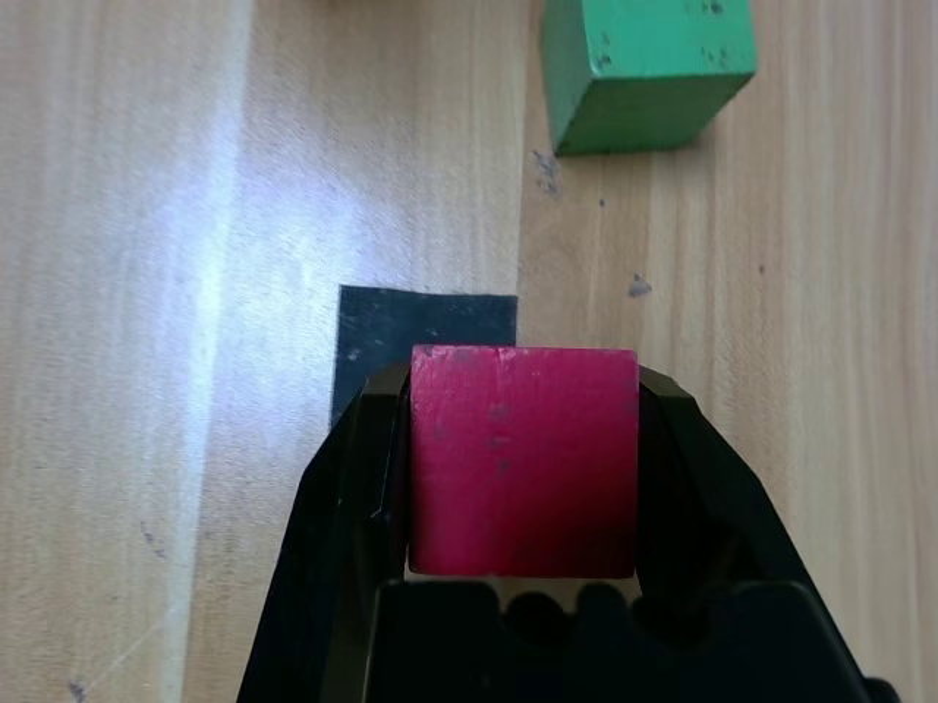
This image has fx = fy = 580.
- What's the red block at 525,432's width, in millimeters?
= 40
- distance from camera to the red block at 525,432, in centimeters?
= 10.3
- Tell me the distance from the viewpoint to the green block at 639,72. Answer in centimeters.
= 13.4
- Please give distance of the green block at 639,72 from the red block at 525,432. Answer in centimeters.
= 9.0
